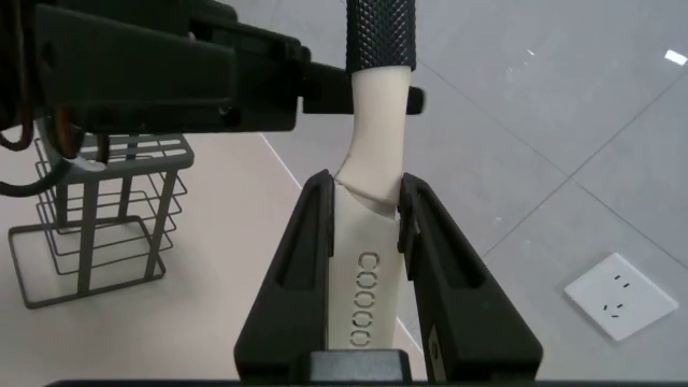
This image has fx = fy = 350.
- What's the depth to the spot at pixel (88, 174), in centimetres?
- 31 centimetres
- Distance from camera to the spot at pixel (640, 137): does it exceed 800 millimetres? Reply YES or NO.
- NO
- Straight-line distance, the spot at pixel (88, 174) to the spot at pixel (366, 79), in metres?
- 0.31 metres
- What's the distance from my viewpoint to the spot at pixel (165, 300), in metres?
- 0.44 metres
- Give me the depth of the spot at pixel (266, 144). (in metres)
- 0.81 metres
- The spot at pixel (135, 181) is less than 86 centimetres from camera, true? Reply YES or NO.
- YES
